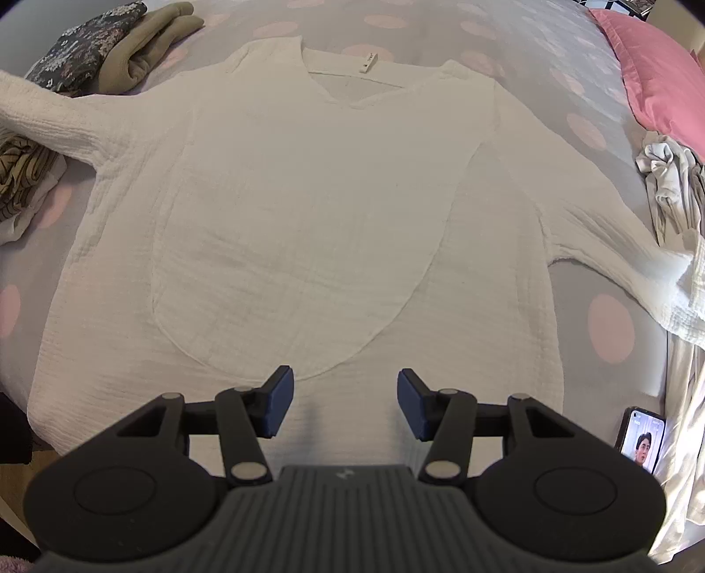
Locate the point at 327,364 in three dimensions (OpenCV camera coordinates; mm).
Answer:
(-15, 48, 236)

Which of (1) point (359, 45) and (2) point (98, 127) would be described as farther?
(1) point (359, 45)

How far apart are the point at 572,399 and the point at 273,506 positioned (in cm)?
28.0

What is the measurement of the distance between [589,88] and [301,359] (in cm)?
67.8

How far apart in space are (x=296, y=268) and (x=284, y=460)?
0.147m

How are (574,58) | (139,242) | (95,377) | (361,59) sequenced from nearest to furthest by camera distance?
(95,377) → (139,242) → (361,59) → (574,58)

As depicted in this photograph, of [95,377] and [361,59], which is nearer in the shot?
[95,377]

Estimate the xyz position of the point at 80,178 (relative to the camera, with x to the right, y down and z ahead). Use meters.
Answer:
(-0.343, -0.154, 0.302)

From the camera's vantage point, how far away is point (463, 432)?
74 millimetres

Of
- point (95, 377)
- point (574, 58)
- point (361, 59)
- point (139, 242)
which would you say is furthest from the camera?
point (574, 58)

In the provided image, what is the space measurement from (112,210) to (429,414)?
358 millimetres

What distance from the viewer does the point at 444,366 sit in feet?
0.775

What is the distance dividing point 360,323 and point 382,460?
0.337 ft

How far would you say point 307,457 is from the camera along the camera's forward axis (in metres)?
0.215

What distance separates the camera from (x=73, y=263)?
26.2 centimetres

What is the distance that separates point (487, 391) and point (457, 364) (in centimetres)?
3.3

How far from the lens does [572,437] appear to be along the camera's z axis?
0.062m

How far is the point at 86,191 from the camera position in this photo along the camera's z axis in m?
0.295

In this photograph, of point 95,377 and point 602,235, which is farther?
point 602,235

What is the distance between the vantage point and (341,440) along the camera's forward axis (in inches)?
8.65

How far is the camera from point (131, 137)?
319 millimetres

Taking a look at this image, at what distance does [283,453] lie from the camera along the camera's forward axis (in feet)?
0.708

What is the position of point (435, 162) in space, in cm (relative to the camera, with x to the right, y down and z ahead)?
(8.7, -13.3, 29.8)
